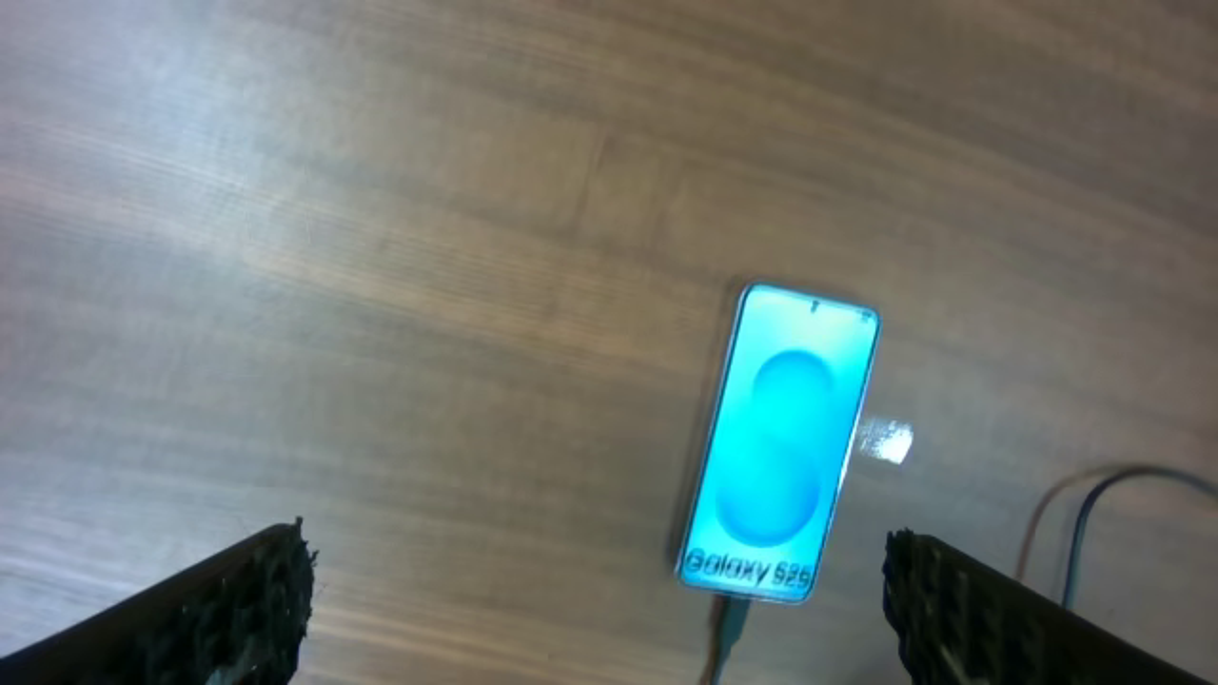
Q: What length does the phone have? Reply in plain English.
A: 146 mm end to end.
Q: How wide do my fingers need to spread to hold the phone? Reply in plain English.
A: Probably around 69 mm.
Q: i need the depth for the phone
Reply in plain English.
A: Maybe 286 mm.
